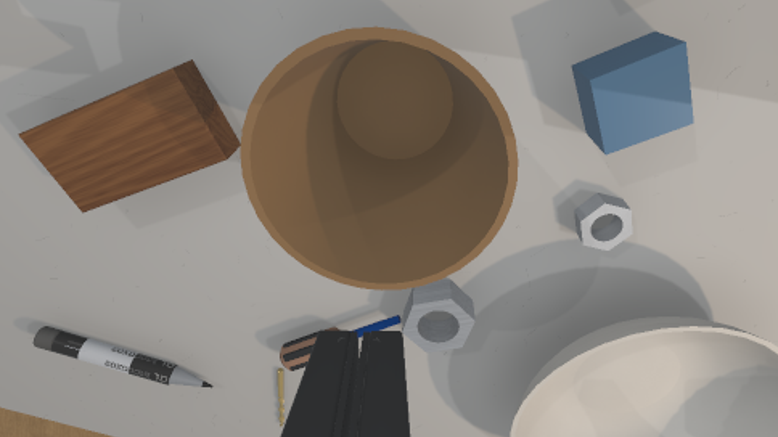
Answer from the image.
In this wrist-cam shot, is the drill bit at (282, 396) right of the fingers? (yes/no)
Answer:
No.
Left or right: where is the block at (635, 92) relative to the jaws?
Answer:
right
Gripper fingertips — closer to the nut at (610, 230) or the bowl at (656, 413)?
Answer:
nut
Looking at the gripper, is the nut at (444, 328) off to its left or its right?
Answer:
right
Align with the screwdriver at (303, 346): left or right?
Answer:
left
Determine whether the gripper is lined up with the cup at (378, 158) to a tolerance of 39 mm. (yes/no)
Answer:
Yes.
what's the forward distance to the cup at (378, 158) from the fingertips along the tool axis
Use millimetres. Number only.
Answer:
161
